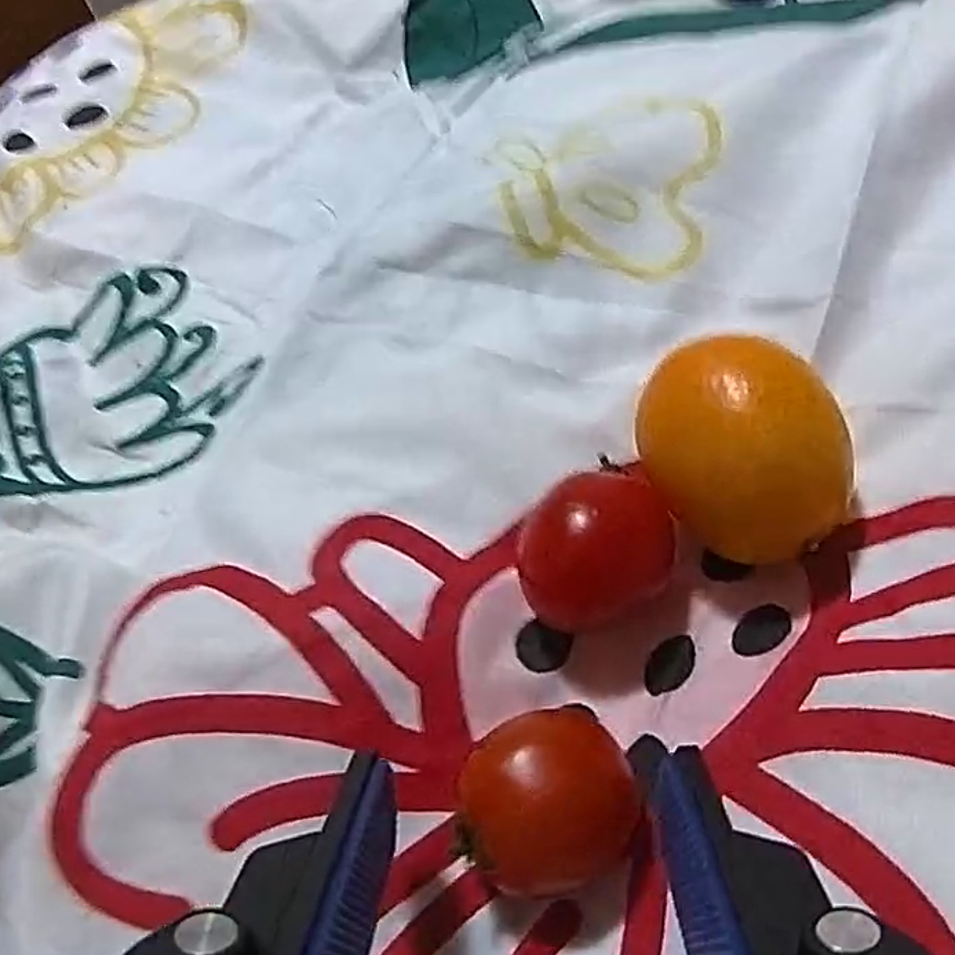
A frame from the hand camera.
Q1. Horizontally in the photo, is the path from the red tomato near (550,801) to the orange near (742,449) to the right or to the left?
A1. right

Q2. As seen in the frame, should the orange near (742,449) be carried up or down to reach the red tomato near (550,801)?
A2. down

Q3. Is the red tomato near (550,801) narrow enough to go between the gripper's fingers at their full opening of 2.3 inches? Return a boolean.
A3. True

